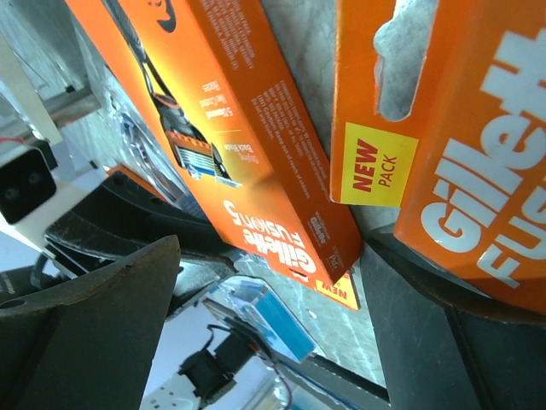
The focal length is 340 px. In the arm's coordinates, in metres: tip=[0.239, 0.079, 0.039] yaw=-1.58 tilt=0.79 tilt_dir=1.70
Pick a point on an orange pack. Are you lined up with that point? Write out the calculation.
Orange pack: pixel (200, 66)
Going straight down, the gripper lands at: (277, 236)
Offset right in the picture ≈ -0.036 m
Offset up in the picture ≈ 0.069 m
Picture right, in the arm's axes = (cos(yaw), sin(yaw)) = (cos(-1.58), sin(-1.58)) = (-0.009, -1.000)
Picture up, in the arm's axes = (-sin(yaw), cos(yaw)) = (1.000, -0.009)
Move = offset right · picture right + offset up · picture up = -0.036 · (-0.009, -1.000) + 0.069 · (1.000, -0.009) = (0.069, 0.035) m
Target = tip + move = (0.239, 0.079) + (0.069, 0.035) = (0.308, 0.114) m
Distance to move = √(0.069² + 0.035²) = 0.077 m
Lined up (within 0.02 m)? 0.077 ≥ 0.02, so no
